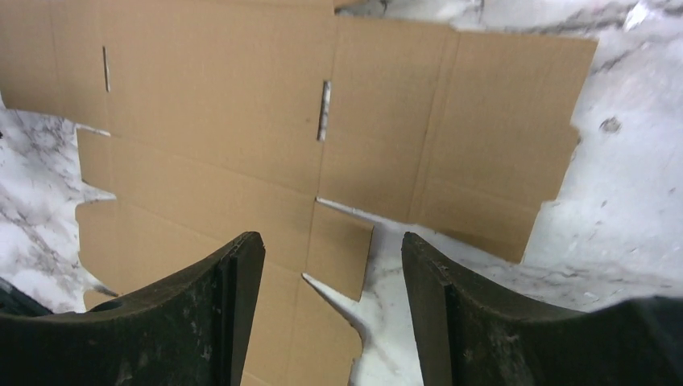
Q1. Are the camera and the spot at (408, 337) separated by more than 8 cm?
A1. Yes.

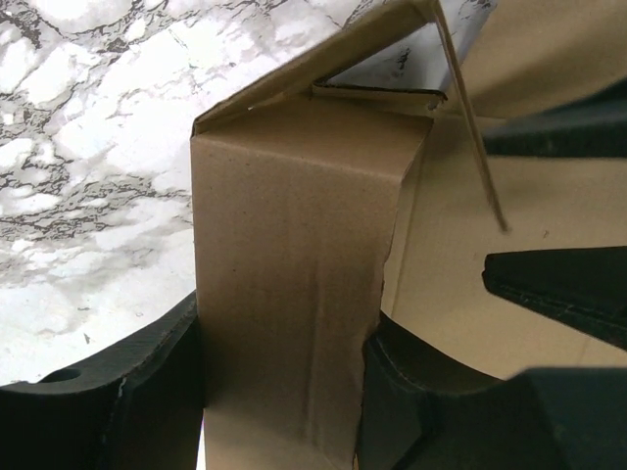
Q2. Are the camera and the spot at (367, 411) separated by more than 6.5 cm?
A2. Yes.

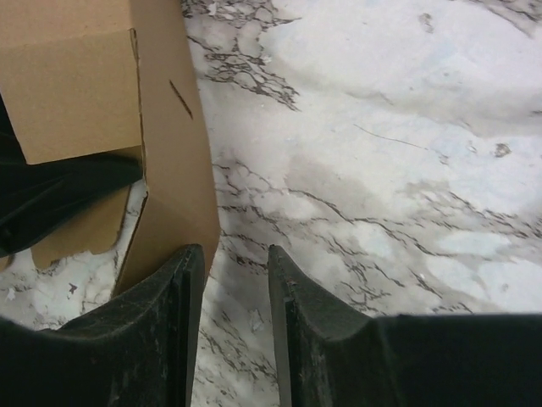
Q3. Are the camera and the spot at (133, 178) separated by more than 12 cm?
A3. Yes.

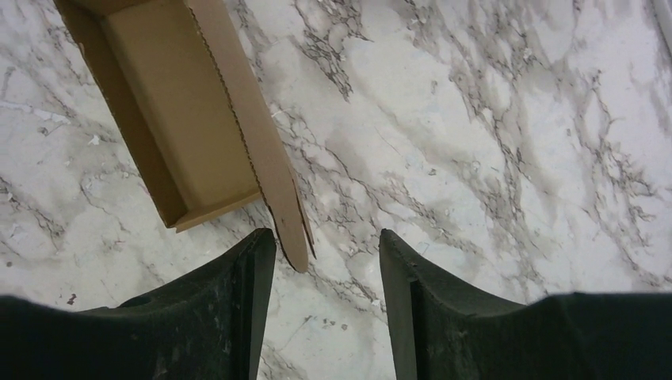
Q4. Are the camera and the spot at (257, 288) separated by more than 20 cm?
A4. No.

